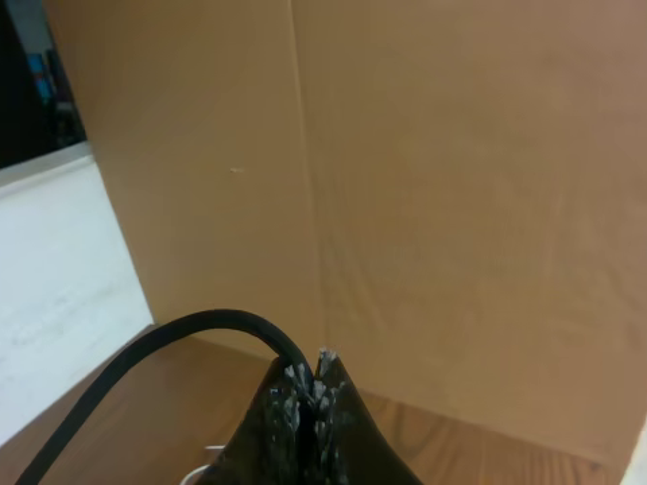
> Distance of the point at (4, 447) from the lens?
about 64.8 cm
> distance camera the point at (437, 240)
about 53.0 cm
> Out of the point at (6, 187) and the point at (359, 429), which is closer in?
the point at (359, 429)
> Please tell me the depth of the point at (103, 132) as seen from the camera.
about 67.9 cm
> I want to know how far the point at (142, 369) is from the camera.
about 79.4 cm
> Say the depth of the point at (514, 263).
about 50.4 cm
